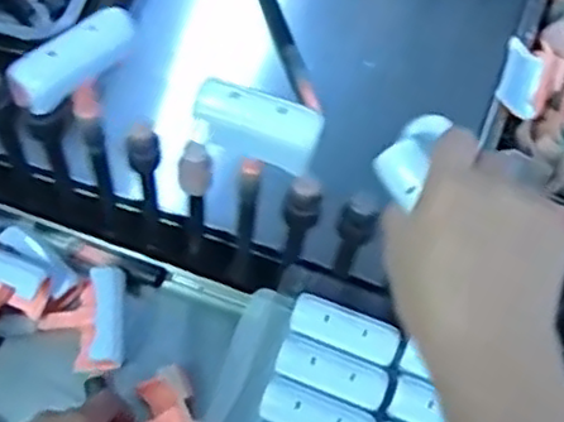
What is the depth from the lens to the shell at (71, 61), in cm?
47.0
